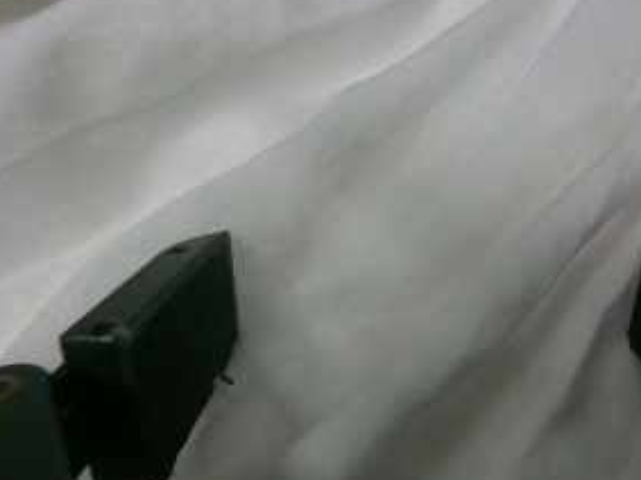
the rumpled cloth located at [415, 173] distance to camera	14.5 centimetres.
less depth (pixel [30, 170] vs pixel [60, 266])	Pixel [60, 266].
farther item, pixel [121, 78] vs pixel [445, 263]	Pixel [121, 78].
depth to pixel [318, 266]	12.7 centimetres.
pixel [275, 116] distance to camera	15.5 centimetres.
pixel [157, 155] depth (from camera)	15.6 centimetres.
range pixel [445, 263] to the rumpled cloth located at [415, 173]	3.5 centimetres.
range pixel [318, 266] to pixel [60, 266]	6.5 centimetres.
